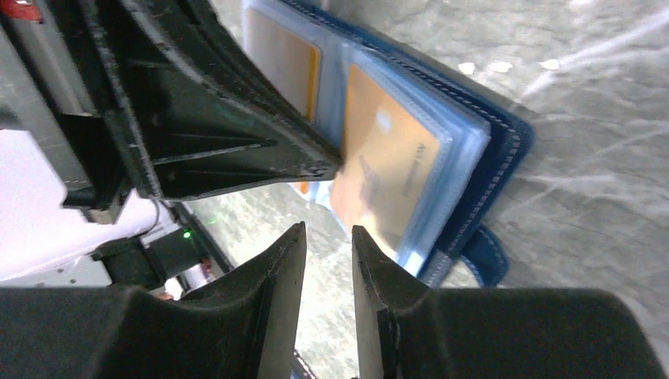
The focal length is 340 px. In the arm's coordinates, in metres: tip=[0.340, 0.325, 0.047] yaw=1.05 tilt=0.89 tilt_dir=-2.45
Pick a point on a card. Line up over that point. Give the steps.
Card: at (389, 144)
Spot straight below the gripper: (364, 210)
Error right in the picture ≈ 0.013 m
Error up in the picture ≈ 0.040 m
Picture right, in the arm's axes = (cos(yaw), sin(yaw)) = (cos(1.05), sin(1.05)) = (0.498, 0.867)
Picture up, in the arm's axes = (-sin(yaw), cos(yaw)) = (-0.867, 0.498)
Move = error right × picture right + error up × picture up = 0.013 × (0.498, 0.867) + 0.040 × (-0.867, 0.498) = (-0.028, 0.031) m
Goal = tip + move = (0.340, 0.325) + (-0.028, 0.031) = (0.312, 0.356) m
Length of the move = √((-0.028)² + 0.031²) = 0.042 m
Lined up to begin with (within 0.02 m)? 0.042 ≥ 0.02, so no
